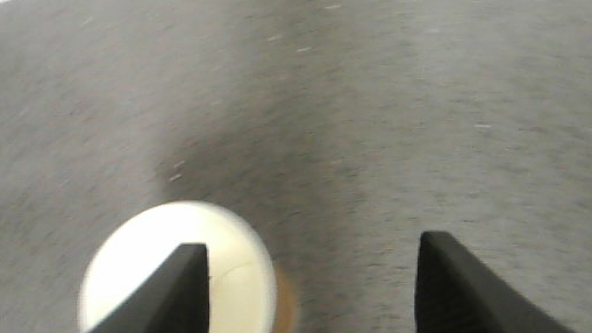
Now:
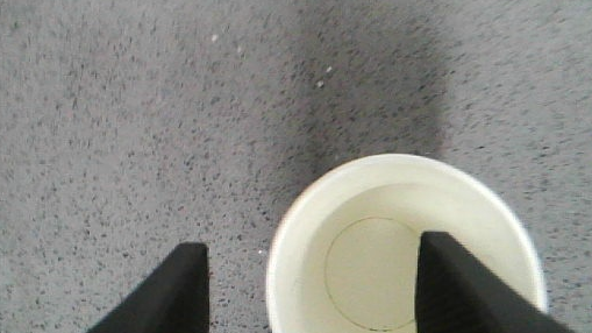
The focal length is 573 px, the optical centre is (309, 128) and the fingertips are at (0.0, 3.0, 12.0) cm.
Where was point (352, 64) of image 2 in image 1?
[196, 154]
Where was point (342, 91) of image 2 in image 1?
[193, 177]
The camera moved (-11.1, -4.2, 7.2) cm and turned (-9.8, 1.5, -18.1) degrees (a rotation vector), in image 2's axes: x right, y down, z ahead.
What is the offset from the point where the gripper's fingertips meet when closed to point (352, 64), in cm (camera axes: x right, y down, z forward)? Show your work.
In image 1: (196, 154)
Lens distortion: small
Corrected for the turn = (196, 154) rotated by (9.8, -1.5, 18.1) degrees = (192, 17)
Disparity in x = 192 - 352 = -160 px
Pixels from centre = 192 - 309 = -117 px
Depth = (focal length * move right - pixels from centre * move ahead) / disparity = (573 * (-11.1) - (-117) * 7.2) / (-160) = (-6360.3 - (-842.4)) / (-160) = -5517.9 / (-160) = 34.5 cm
Right of the camera = (x - centre x) * depth / focal length = (352 - 309) * 34.5 / 573 = 2.6 cm
Down from the camera = (y - centre y) * depth / focal length = (64 - 128) * 34.5 / 573 = -3.9 cm
From the fingertips = (right, down, depth) - fingertips = (2.6, -3.9, 34.5) - (0.0, 3.0, 12.0) = (2.6, -6.9, 22.5) cm
If I closed now, would that point be between the fingertips? no
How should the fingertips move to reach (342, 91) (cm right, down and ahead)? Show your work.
In image 1: (193, 177)
Lens distortion: small
Corrected for the turn = (193, 177) rotated by (9.8, -1.5, 18.1) degrees = (183, 39)
Disparity in x = 183 - 342 = -159 px
Pixels from centre = 183 - 309 = -126 px
Depth = (focal length * move right - pixels from centre * move ahead) / disparity = (573 * (-11.1) - (-126) * 7.2) / (-159) = (-6360.3 - (-907.2)) / (-159) = -5453.1 / (-159) = 34.3 cm
Right of the camera = (x - centre x) * depth / focal length = (342 - 309) * 34.3 / 573 = 2.0 cm
Down from the camera = (y - centre y) * depth / focal length = (91 - 128) * 34.3 / 573 = -2.2 cm
From the fingertips = (right, down, depth) - fingertips = (2.0, -2.2, 34.3) - (0.0, 3.0, 12.0) = (2.0, -5.2, 22.3) cm
If I closed now, would that point be between the fingertips? no
